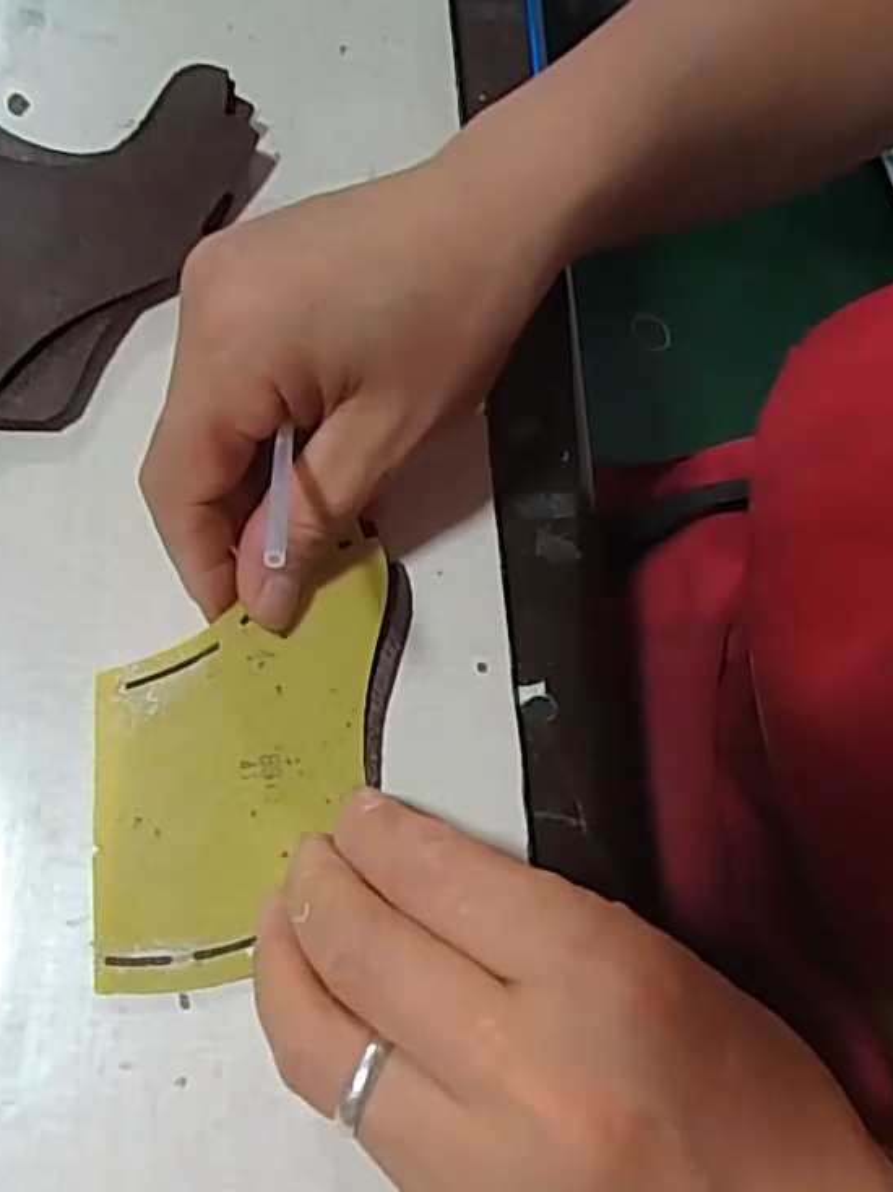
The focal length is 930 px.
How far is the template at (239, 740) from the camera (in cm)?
23.9
